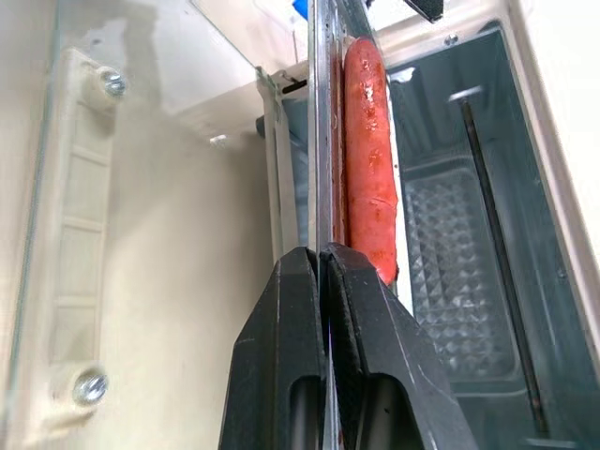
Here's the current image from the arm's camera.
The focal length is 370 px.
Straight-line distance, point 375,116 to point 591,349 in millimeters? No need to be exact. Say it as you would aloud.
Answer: One hundred fifty-two millimetres.
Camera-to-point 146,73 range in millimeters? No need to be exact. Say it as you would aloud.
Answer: Two hundred twenty-nine millimetres.
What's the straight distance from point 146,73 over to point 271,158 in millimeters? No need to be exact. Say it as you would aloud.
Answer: Ninety-four millimetres.
